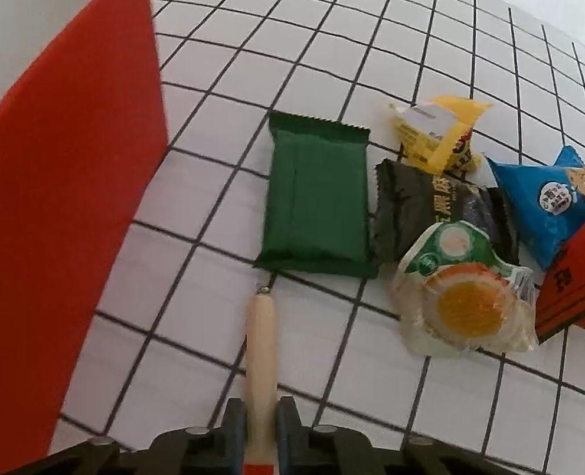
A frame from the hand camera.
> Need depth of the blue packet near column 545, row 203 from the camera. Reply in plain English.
Depth: 19.3 centimeters.
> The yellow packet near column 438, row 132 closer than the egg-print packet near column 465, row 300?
no
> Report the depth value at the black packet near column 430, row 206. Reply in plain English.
Looks like 18.3 centimeters.
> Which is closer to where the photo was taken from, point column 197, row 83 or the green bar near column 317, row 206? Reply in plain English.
The green bar near column 317, row 206 is closer.
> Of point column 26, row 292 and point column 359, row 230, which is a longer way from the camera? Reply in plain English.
Point column 359, row 230, by depth.
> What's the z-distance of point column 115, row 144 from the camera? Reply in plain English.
About 16.0 centimeters.
